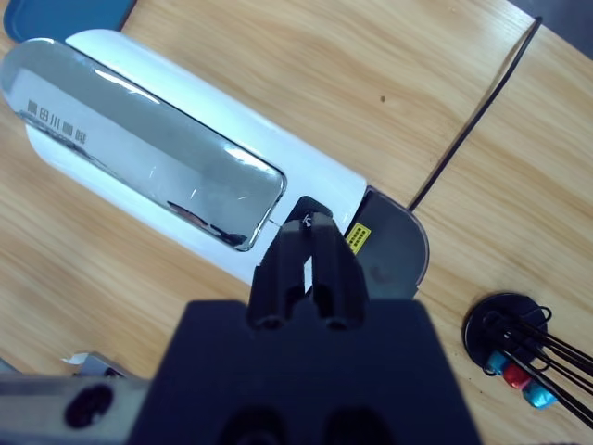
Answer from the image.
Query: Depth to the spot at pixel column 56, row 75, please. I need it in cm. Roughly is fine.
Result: 14
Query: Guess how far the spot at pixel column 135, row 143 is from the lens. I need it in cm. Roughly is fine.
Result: 14
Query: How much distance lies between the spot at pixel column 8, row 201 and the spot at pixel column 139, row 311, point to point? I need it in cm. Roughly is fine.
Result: 25
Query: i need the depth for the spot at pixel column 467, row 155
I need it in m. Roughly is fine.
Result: 0.35
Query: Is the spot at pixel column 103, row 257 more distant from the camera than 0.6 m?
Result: No.
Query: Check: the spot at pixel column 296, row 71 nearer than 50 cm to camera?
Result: Yes.
